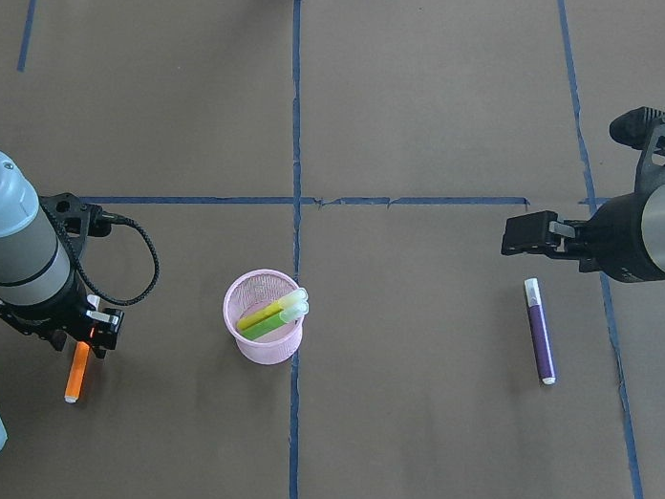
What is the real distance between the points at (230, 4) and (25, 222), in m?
0.61
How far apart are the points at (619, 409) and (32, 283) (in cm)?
66.9
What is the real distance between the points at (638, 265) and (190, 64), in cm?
69.8
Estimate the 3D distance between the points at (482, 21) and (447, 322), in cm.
48.4
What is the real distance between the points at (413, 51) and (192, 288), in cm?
47.8
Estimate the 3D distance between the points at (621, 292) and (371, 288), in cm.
32.0
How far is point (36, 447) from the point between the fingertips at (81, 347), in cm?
12.6
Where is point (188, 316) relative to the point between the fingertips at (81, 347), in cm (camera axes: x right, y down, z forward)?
12.4, -3.5, 3.0
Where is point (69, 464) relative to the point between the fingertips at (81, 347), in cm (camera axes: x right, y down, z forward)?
-0.1, 13.1, -4.0
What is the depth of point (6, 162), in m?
0.53
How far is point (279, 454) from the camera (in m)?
0.78
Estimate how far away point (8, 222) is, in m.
0.53
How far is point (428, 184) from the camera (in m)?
0.91
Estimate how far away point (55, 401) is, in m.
0.80
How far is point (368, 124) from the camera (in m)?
0.94
